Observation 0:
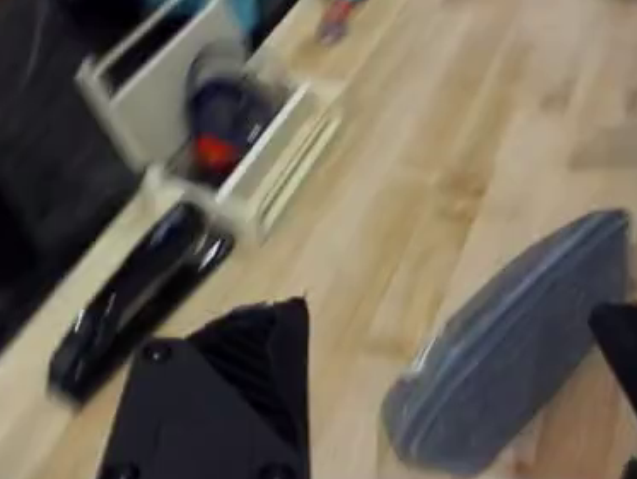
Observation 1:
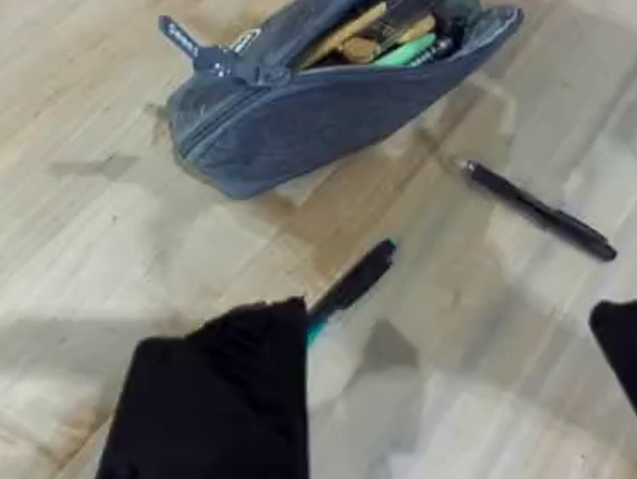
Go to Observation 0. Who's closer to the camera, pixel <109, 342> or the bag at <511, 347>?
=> The bag at <511, 347>
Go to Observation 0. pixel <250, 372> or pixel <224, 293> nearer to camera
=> Pixel <250, 372>
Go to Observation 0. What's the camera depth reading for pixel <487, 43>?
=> About 72.3 centimetres
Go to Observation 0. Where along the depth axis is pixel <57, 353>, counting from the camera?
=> About 44.8 centimetres
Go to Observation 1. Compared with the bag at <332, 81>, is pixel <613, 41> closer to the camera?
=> No
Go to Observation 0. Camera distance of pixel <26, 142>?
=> About 209.7 centimetres
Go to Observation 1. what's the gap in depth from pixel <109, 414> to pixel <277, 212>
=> About 5.8 centimetres
